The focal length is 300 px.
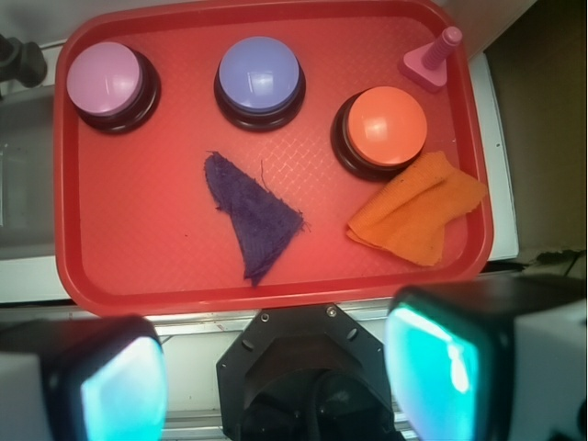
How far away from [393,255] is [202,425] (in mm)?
244

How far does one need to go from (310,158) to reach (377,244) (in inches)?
4.08

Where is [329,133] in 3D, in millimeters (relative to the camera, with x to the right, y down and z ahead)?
(49, -90, 298)

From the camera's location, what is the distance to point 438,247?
280mm

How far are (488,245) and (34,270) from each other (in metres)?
0.45

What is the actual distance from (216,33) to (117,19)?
0.11m

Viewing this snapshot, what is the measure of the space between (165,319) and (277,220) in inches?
5.61

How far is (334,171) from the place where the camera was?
0.969 ft

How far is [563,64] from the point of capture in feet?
0.73

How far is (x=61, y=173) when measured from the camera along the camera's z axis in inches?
11.11

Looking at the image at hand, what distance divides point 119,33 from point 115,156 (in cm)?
13.7

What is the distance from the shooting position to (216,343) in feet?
0.94

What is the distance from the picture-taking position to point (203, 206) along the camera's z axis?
0.960 ft

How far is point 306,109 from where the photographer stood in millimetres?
300

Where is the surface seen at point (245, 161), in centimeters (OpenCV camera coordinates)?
(-3.3, -6.2, 29.6)

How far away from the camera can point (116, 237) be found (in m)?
0.29

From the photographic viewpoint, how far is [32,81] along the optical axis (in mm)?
299

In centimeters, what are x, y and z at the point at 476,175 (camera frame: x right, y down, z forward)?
(19.0, -4.8, 28.3)
